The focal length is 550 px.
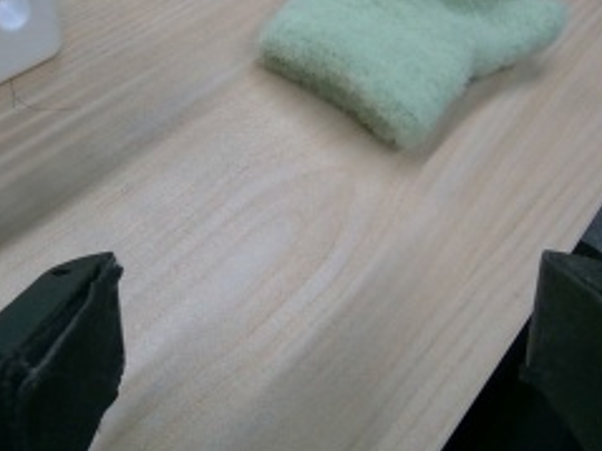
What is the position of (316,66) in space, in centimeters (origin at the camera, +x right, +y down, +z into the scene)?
(0.5, -4.8, 16.9)

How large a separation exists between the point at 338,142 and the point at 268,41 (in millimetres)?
40

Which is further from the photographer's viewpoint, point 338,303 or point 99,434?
point 338,303

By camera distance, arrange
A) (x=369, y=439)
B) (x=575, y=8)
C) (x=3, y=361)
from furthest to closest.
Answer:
(x=575, y=8) → (x=369, y=439) → (x=3, y=361)

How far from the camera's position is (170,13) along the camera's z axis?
0.178 metres

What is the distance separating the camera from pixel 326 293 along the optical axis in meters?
0.137

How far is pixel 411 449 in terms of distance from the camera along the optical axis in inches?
4.75

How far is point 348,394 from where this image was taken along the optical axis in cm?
12.4

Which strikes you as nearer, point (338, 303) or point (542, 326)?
point (542, 326)

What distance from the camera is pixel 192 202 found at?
0.142m

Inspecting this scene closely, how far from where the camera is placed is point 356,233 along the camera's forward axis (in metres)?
0.148

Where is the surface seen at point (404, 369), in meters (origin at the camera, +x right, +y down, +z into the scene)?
(0.025, 0.034, 0.130)

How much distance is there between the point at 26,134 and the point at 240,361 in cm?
8.2

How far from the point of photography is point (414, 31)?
0.608ft

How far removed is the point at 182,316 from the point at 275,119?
0.068 metres

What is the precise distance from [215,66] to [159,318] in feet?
0.276

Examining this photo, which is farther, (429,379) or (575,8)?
(575,8)

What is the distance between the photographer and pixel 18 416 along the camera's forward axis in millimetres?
61

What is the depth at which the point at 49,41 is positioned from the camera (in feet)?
0.492

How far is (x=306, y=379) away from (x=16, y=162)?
0.091m

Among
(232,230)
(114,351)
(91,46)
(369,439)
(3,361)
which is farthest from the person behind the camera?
(91,46)

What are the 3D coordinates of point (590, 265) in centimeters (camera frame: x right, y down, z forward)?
(4.6, 0.6, 8.8)
